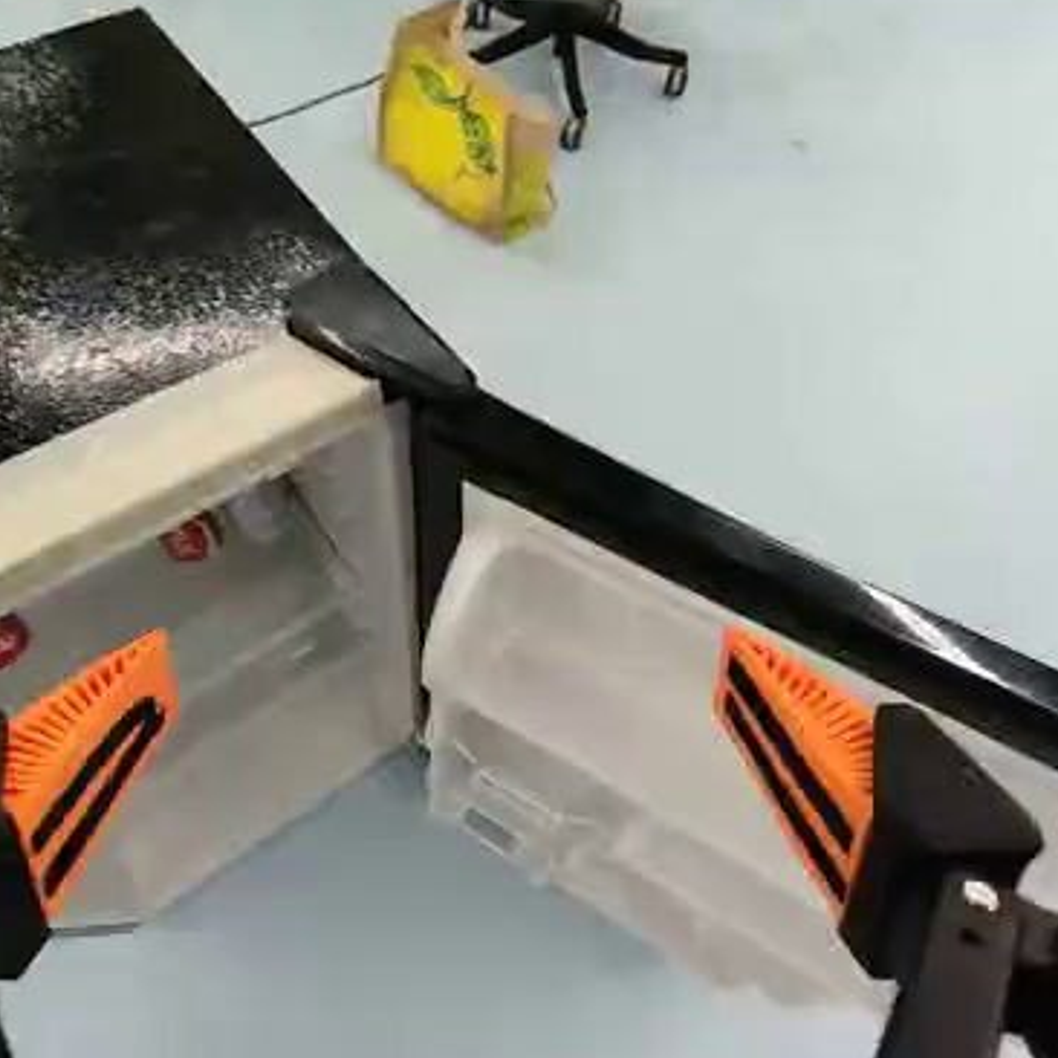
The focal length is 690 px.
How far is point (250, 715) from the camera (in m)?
0.803
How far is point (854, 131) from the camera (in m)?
1.810
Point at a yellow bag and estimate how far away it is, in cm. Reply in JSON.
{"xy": [472, 140], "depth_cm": 147.2}
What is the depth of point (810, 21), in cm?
210.6
